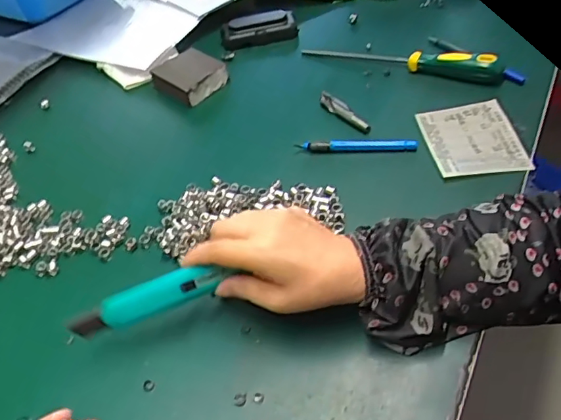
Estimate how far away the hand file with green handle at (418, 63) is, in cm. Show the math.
Endpoints: (302, 50), (504, 75)
Physical span ≈ 24.8 cm
Span in the image = √((504 - 302)² + (75 - 50)²) = 204 px
Focal length ≈ 520 px
Distance = focal length × physical span / span in the image = 520 × 24.8 / 204 = 63.2 cm
